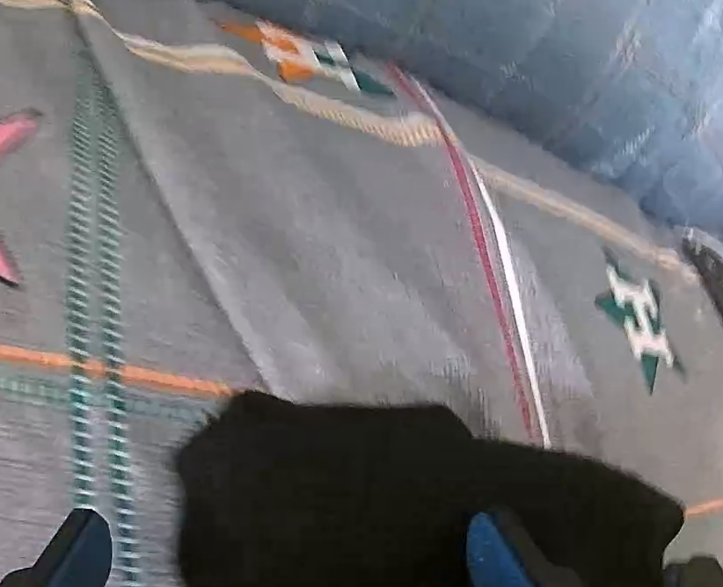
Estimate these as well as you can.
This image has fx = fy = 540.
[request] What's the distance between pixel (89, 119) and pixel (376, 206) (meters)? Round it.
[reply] 0.13 meters
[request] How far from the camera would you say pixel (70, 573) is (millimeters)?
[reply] 77 millimeters
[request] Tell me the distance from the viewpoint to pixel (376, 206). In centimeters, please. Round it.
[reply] 24 centimeters
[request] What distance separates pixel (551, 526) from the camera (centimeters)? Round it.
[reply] 13 centimeters
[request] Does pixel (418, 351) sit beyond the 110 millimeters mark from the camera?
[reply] Yes
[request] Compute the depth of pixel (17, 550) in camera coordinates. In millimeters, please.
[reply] 106 millimeters
